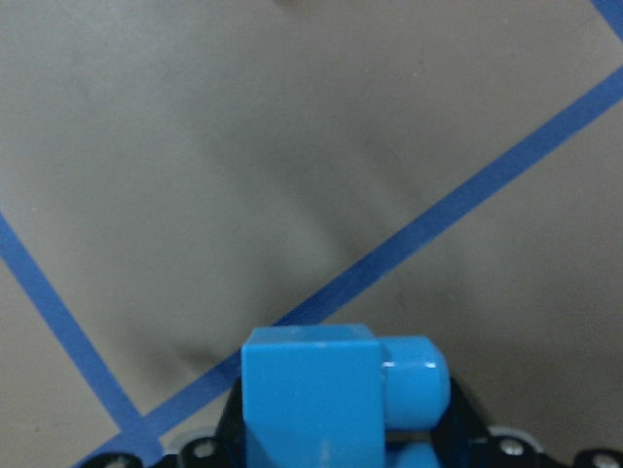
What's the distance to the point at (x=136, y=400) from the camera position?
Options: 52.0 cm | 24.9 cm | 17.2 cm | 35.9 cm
17.2 cm

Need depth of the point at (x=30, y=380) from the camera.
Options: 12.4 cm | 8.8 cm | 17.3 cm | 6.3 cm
17.3 cm

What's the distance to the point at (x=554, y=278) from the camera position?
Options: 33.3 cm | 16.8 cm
16.8 cm

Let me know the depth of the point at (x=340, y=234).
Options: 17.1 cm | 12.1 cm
17.1 cm

